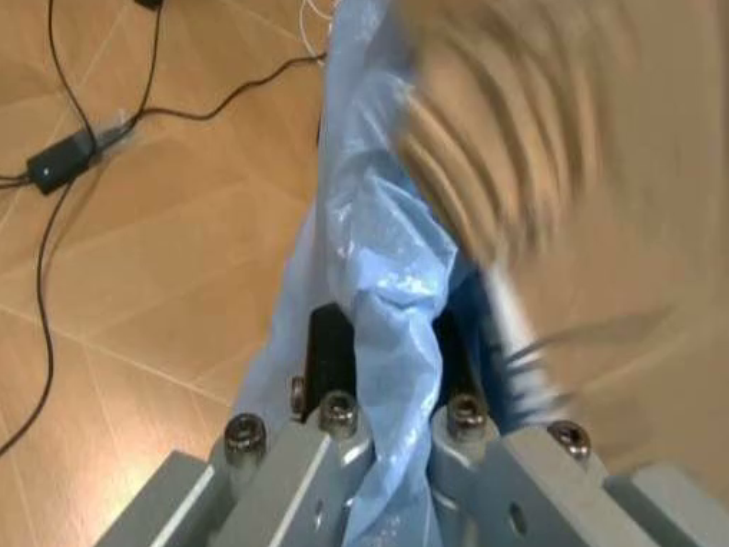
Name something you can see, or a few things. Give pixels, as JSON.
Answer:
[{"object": "cardboard", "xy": [529, 120]}]

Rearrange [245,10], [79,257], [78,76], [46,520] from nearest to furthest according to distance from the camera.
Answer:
[46,520] < [79,257] < [78,76] < [245,10]

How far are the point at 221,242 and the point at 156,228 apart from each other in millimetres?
128

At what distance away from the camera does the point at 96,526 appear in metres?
0.69

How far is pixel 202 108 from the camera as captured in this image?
3.467 ft

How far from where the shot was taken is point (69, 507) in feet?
2.27

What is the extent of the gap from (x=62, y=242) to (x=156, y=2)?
52.1cm

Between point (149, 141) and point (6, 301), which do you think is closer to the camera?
point (6, 301)

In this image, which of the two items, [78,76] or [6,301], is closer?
[6,301]

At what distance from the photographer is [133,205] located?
0.91 metres

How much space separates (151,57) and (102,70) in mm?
110

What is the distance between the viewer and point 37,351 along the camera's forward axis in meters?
0.75

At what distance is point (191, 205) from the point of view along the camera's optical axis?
958 mm

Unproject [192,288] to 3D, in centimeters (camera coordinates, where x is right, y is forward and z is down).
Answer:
(-33.8, 89.4, 2.2)

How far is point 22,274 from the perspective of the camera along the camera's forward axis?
787mm

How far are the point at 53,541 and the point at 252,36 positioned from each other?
0.95 m

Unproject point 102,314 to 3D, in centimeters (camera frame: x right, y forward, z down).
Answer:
(-47.6, 81.4, 5.6)

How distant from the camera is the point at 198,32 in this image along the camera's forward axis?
44.77 inches
